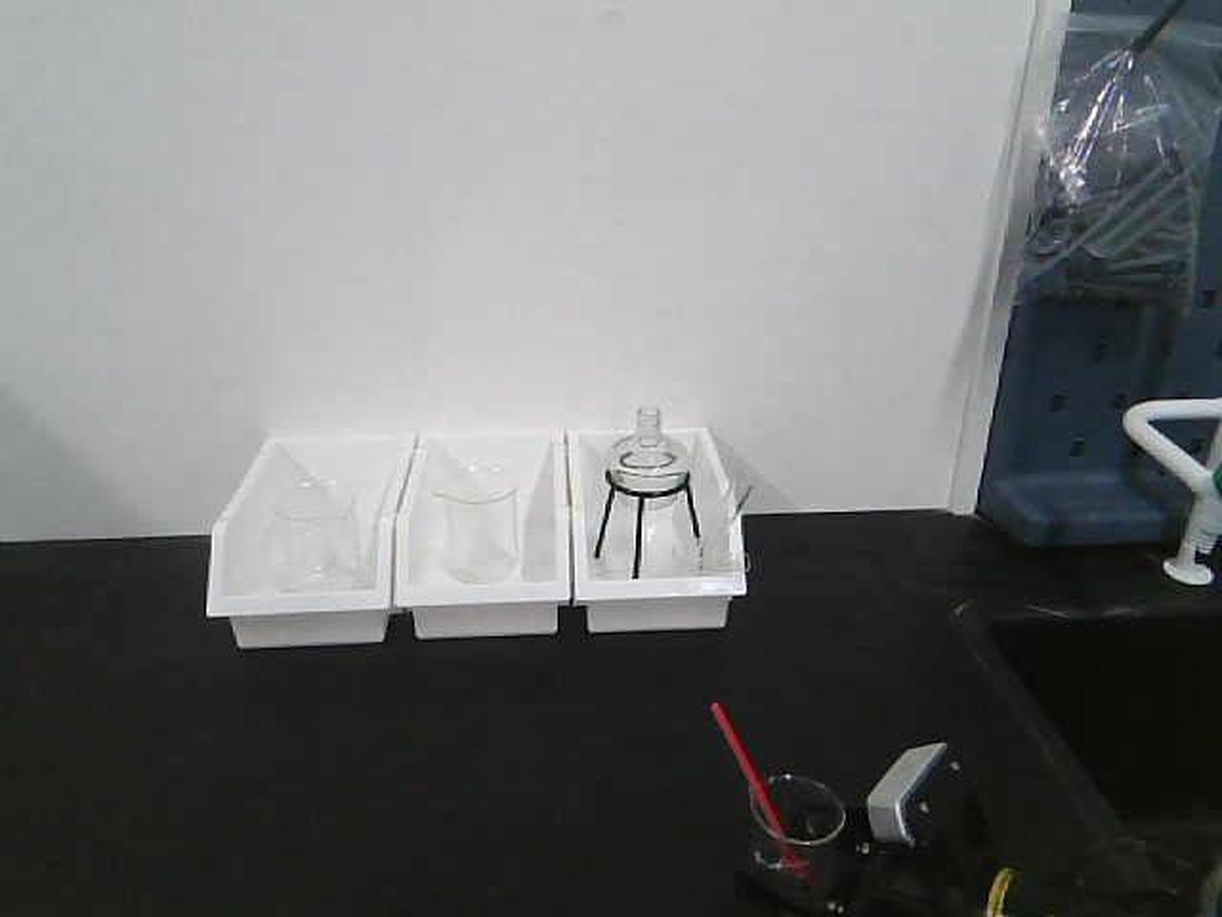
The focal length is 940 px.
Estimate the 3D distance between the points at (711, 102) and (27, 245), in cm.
66.6
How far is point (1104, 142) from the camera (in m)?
0.88
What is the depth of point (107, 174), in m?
0.88
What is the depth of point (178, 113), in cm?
86.4
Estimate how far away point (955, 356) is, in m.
1.02
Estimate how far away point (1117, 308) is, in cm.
98.1
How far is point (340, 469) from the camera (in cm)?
100.1
